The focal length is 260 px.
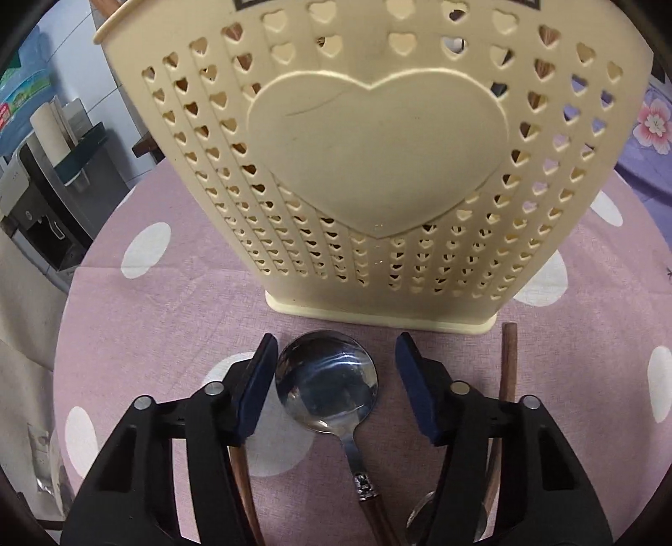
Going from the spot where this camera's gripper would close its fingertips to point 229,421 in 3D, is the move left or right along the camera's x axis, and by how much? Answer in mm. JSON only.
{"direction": "left", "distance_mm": 32}

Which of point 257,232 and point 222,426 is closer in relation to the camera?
point 222,426

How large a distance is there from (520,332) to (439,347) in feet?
0.17

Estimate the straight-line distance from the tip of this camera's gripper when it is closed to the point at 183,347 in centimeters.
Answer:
10.0

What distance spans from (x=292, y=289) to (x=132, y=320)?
15.0 centimetres

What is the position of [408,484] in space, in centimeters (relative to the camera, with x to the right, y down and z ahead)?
(3.4, 9.9, 8.6)

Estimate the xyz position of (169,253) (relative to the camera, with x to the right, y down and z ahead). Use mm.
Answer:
(-145, -15, 192)

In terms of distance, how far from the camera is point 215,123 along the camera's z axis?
5.0 centimetres

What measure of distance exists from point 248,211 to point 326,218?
0.084 ft

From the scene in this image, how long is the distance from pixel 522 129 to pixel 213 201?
0.292ft

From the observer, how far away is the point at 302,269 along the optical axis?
104 millimetres

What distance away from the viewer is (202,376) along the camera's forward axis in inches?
5.08

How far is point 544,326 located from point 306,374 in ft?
0.45

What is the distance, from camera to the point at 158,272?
181 millimetres

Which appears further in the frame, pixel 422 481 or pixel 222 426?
pixel 422 481

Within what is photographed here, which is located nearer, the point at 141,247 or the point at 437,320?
the point at 437,320

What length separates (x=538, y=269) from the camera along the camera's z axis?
73 millimetres

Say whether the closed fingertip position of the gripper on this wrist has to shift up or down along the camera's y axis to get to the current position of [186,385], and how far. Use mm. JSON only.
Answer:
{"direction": "down", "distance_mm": 34}

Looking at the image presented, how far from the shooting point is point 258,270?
11.5 centimetres

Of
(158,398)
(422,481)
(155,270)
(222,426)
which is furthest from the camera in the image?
(155,270)

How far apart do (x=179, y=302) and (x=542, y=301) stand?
0.24 meters

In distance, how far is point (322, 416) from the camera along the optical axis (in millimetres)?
103

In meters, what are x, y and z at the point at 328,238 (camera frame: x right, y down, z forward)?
(-0.002, -0.010, 0.083)

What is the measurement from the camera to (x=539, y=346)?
109mm

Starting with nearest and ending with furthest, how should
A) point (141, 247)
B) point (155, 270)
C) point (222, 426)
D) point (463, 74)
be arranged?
point (463, 74), point (222, 426), point (155, 270), point (141, 247)

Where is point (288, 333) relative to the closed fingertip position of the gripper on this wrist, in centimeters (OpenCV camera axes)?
(-2.6, 0.0, 0.8)

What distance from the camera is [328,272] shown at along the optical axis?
10.2 cm
